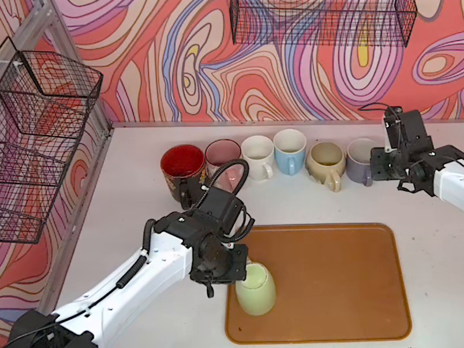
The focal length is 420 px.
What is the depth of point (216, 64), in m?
1.118
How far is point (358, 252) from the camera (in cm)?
97.0
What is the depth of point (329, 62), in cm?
111.9
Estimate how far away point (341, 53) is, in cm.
110.4
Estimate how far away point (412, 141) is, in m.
0.722
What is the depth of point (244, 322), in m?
0.868
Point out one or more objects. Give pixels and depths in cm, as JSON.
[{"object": "beige ceramic teapot", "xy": [326, 157], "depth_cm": 111.0}]
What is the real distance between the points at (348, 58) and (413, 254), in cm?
52.3
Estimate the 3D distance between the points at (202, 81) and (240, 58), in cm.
13.3
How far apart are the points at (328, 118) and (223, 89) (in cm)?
32.0
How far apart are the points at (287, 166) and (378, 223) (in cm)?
26.0
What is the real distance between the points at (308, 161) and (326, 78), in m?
0.264
